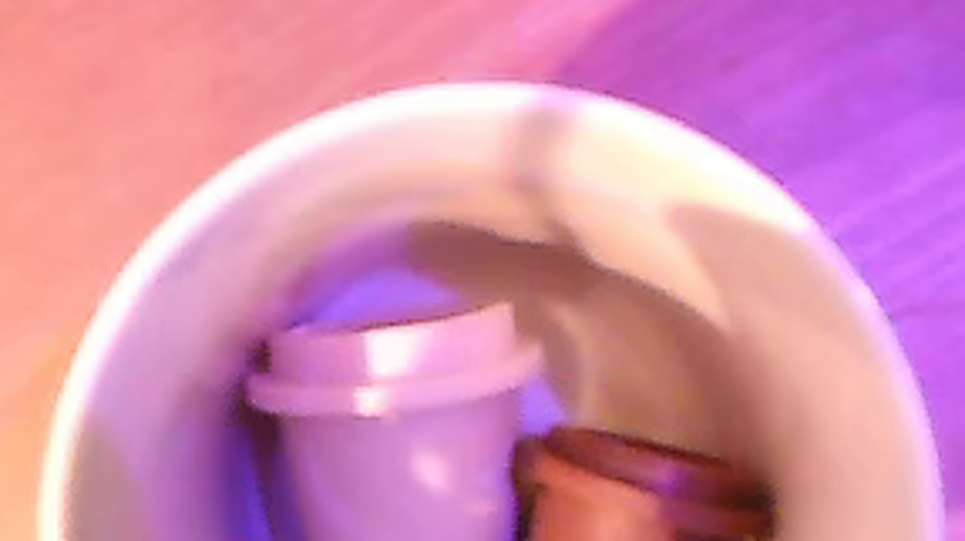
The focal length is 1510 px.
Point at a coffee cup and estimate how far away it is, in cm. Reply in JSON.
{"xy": [492, 498], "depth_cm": 18.2}
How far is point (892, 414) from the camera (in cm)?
13.9
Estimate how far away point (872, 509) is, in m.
0.15
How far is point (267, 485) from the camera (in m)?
0.19
